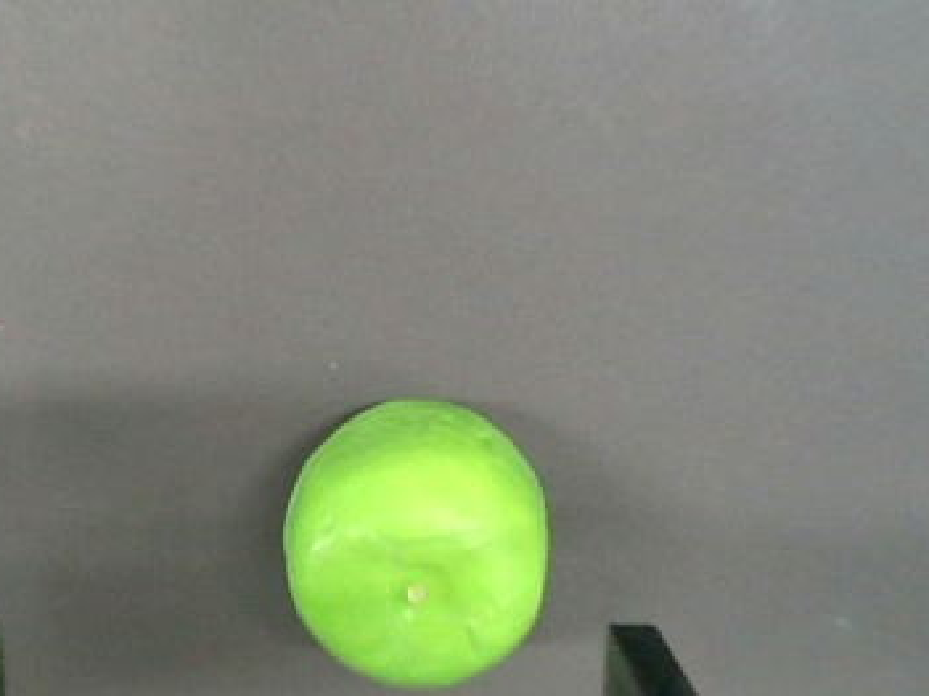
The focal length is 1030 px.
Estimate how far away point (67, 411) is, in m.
0.334
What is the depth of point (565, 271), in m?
0.320
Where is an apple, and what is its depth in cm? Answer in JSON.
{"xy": [414, 541], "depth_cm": 26.3}
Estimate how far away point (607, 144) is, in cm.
31.5
